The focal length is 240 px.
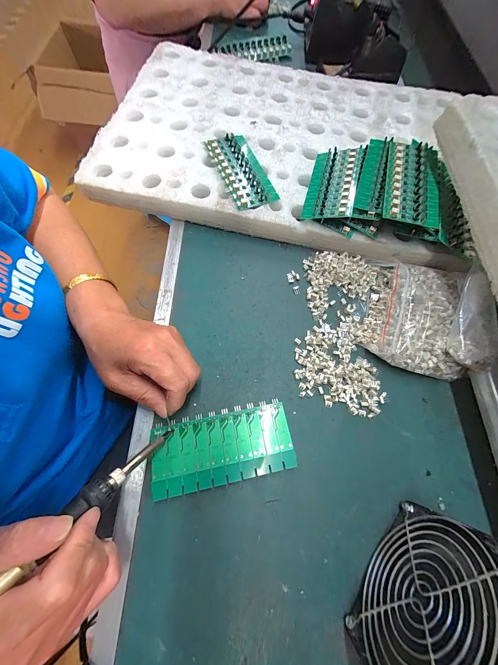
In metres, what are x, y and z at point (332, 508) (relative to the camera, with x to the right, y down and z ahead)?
(0.082, 0.173, 0.236)

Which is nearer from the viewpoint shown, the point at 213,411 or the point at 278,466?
the point at 278,466

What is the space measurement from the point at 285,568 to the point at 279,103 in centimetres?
63.6

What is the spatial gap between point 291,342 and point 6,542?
0.270 meters

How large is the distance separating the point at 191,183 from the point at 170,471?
0.356m

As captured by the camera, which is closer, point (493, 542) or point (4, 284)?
point (493, 542)

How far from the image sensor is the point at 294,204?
13.05 inches

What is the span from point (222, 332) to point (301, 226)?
177 millimetres

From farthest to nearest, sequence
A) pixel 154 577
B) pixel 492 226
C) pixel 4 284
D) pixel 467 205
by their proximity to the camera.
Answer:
pixel 467 205, pixel 492 226, pixel 154 577, pixel 4 284

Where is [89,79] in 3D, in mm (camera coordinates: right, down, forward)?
(-712, -1127, 1069)

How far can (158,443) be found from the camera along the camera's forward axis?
230 mm

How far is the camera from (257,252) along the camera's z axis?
0.344 meters

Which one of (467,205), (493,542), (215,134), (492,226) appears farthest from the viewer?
(215,134)

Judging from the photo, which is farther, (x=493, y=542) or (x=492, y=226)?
(x=492, y=226)

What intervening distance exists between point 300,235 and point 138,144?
27.4 centimetres

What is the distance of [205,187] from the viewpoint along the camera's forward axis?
0.336 meters

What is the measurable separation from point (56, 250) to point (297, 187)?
12.32 inches

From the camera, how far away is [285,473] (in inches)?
9.61

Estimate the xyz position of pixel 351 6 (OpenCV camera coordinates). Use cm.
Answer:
(19.0, -60.4, 44.5)

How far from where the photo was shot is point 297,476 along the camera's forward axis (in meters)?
0.244

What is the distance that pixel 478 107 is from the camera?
0.910 feet

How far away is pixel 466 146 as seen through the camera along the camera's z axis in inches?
10.31

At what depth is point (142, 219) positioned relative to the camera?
1.313 metres
